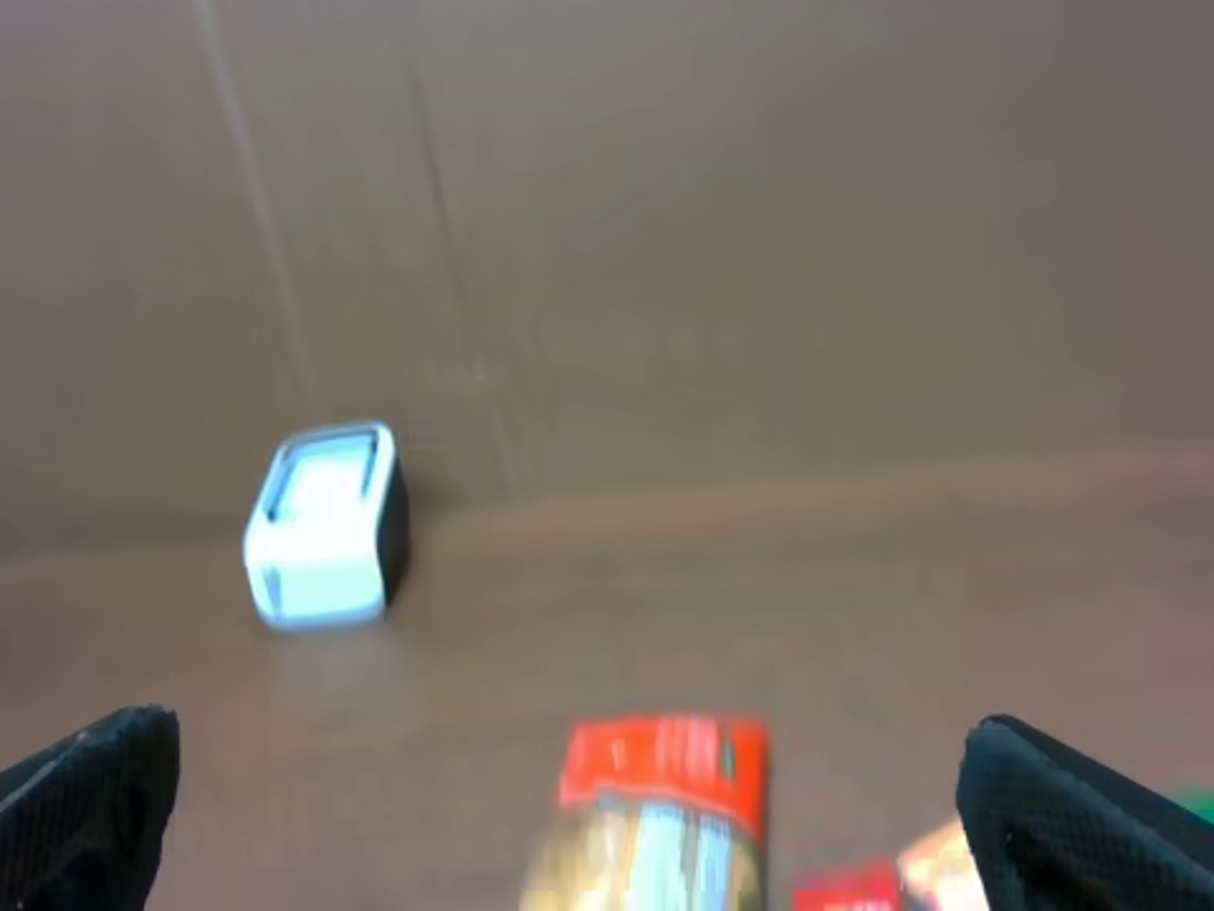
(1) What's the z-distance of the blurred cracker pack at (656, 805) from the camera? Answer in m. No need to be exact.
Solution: 0.29 m
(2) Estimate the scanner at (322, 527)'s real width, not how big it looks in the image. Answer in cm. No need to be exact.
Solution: 11 cm
